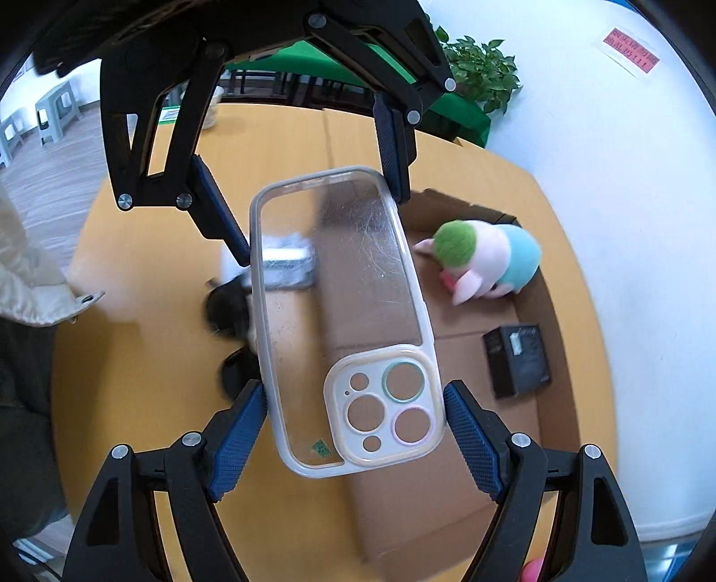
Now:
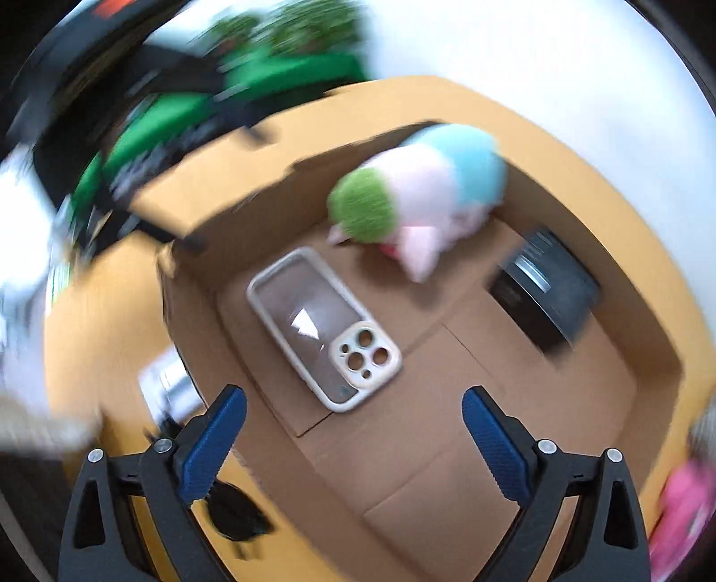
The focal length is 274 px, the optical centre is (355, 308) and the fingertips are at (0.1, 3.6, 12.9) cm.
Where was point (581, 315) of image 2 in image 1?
[529, 388]
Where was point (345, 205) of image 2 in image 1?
[446, 236]
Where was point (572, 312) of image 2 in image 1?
[524, 382]
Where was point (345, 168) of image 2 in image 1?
[454, 211]
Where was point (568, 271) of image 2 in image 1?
[536, 357]
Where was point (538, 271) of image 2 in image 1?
[519, 342]
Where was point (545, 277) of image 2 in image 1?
[521, 349]
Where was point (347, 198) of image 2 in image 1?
[450, 234]
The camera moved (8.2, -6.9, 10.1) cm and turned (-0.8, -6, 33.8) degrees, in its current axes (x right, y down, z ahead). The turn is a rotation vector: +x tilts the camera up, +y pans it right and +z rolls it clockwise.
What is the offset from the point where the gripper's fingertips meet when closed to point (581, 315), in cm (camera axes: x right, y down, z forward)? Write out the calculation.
Match in image 1: (529, 388)
Lens distortion: too large to triangulate
Estimated depth ≈ 18.4 cm
Right of the camera ≈ 20.5 cm
Down from the camera ≈ 0.6 cm
From the fingertips = (right, down, depth) − fingertips = (20.5, 0.6, 18.4) − (0.1, 3.6, 12.9) = (20.4, -3.0, 5.5) cm
Between the fingers? no
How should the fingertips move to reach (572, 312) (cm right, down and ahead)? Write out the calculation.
Match in image 1: (524, 382)
Lens distortion: too large to triangulate
Estimated depth ≈ 18.5 cm
Right of the camera ≈ 19.2 cm
Down from the camera ≈ 0.3 cm
From the fingertips = (right, down, depth) − fingertips = (19.2, 0.3, 18.5) − (0.1, 3.6, 12.9) = (19.1, -3.3, 5.6) cm
Between the fingers? no
